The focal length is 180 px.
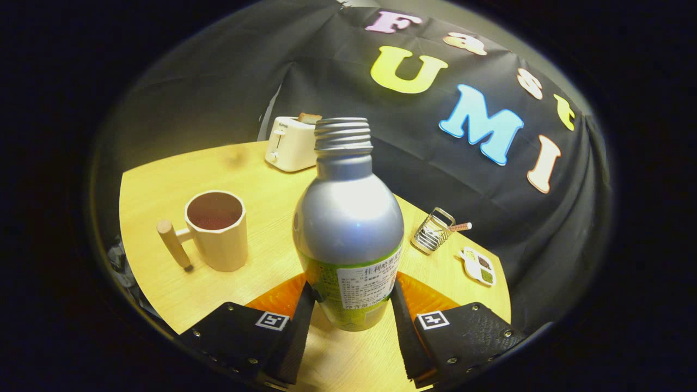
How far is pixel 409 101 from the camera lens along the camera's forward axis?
587mm

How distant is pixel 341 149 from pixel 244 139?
1084mm

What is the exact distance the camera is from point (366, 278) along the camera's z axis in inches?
3.22

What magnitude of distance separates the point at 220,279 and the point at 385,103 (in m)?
0.822

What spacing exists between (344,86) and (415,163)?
528 mm

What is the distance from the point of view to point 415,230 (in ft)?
1.524

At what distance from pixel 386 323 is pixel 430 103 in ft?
2.603

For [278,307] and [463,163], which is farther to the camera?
[463,163]

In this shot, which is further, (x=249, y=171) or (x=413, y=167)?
(x=413, y=167)

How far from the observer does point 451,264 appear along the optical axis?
0.379m

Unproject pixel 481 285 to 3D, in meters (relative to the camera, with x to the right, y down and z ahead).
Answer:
(0.348, 0.255, 0.333)

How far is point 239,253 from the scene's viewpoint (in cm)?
19.1

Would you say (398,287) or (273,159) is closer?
(398,287)

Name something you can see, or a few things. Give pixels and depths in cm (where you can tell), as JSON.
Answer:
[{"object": "small silver wire basket", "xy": [432, 231]}, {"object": "cream-white two-slot toaster", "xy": [289, 144], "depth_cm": 44.0}, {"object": "light wooden table", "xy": [163, 185]}, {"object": "small white dish", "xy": [478, 266], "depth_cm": 38.0}]

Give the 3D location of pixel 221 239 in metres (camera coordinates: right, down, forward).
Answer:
(-0.140, 0.045, 0.151)

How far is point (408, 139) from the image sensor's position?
0.647m

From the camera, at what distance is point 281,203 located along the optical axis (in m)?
0.384

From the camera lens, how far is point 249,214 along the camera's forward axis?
12.42 inches
